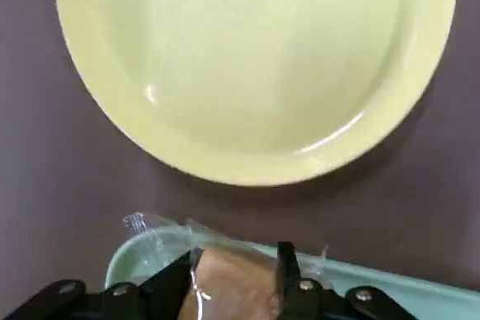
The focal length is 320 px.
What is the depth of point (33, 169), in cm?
18.0
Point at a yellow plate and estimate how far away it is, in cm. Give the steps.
Position in the image: (250, 59)
Opposite edges: (76, 68), (435, 68)
Size in pixels = 435 - 76 = 359 px
True size ~ 17.4 cm
Depth = focal length * true size / size in pixels = 320 * 17.4 / 359 = 15.5 cm
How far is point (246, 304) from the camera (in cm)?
12.9
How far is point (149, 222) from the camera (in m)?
0.185
